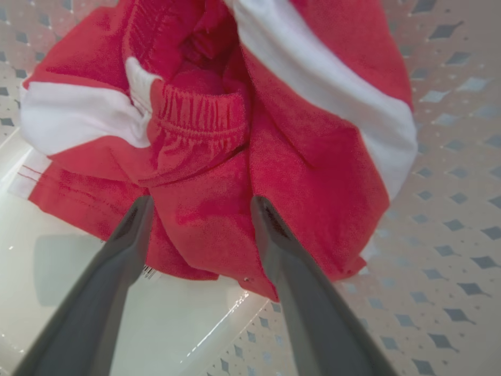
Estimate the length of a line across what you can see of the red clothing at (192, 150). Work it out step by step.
Physical size ≈ 17.1 cm
Endpoints: (34, 150), (417, 150)
Apparent size = 417 - 34 = 383 px
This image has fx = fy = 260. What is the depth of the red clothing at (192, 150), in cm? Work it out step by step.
Distance = focal length * physical size / apparent size = 260 * 17.1 / 383 = 11.6 cm
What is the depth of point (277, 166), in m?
0.12
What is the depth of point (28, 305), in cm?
16.6
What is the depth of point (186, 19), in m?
0.14
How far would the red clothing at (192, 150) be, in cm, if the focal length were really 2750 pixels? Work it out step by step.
Distance = focal length * physical size / apparent size = 2750 * 17.1 / 383 = 122.8 cm
